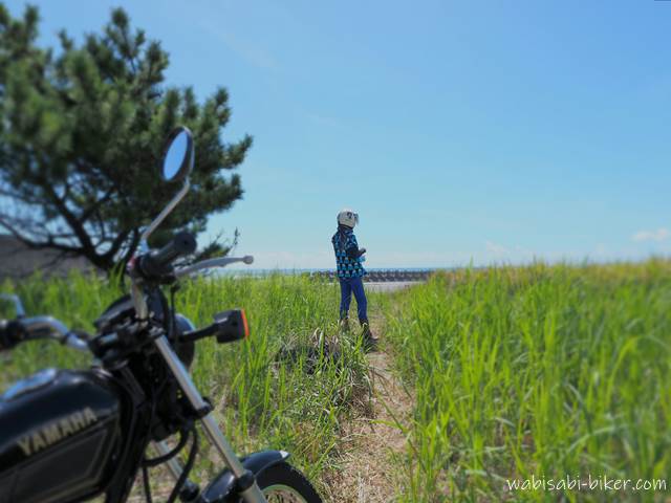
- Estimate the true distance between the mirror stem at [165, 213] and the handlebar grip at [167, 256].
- Approximately 8.7 centimeters.
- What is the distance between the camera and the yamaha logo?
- I'd estimate 76.9 centimeters.
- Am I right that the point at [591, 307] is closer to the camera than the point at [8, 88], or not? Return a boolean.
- false
